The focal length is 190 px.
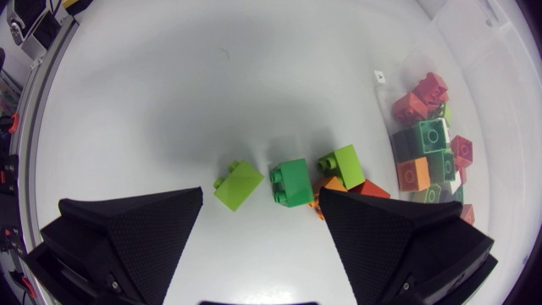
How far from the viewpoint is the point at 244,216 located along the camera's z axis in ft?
0.487

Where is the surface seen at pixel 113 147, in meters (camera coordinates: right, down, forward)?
(-0.149, 0.005, 0.149)

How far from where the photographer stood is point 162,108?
0.164 metres

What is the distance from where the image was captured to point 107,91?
0.162 metres

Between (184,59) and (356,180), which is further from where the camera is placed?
(184,59)

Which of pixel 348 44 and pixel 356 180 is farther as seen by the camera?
pixel 348 44

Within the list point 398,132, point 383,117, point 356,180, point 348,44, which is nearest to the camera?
point 356,180

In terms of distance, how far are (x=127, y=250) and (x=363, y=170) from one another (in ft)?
0.618

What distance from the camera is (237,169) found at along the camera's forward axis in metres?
0.127

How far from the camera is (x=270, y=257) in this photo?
0.141m

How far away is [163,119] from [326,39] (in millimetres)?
206

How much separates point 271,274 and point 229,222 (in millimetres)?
59

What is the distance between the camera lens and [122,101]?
0.529 ft

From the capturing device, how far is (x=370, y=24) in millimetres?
231

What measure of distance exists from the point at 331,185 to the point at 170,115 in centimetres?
14.9

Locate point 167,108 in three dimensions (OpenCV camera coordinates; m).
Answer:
(-0.091, -0.033, 0.164)

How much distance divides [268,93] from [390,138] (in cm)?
13.9

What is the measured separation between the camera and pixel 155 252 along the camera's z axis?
0.170ft

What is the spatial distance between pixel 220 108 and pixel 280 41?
4.13 inches

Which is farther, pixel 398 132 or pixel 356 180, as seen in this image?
pixel 398 132

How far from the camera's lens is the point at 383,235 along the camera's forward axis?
0.153 feet

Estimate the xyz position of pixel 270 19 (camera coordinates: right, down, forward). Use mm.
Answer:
(9, -154, 205)

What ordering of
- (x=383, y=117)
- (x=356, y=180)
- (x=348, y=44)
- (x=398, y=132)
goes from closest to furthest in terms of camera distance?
(x=356, y=180) < (x=398, y=132) < (x=383, y=117) < (x=348, y=44)
